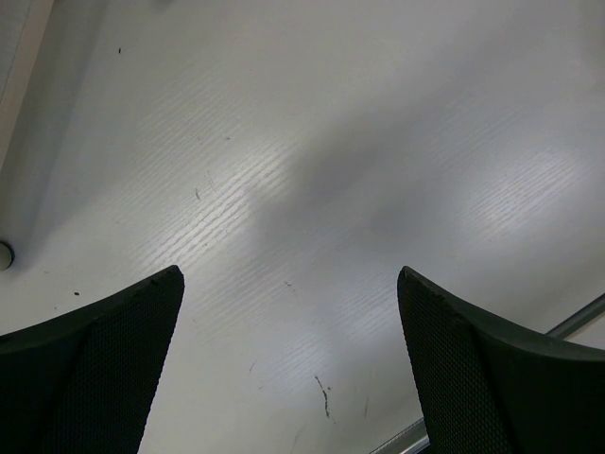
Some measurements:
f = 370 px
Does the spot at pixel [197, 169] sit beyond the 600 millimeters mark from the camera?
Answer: no
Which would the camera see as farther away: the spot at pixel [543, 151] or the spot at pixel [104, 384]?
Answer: spot at pixel [543, 151]
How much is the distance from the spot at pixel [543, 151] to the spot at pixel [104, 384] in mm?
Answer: 321
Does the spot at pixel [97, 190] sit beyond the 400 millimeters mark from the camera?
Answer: no
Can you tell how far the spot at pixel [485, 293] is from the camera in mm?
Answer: 302
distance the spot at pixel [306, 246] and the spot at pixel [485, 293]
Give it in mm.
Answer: 152
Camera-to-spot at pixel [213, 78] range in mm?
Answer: 276
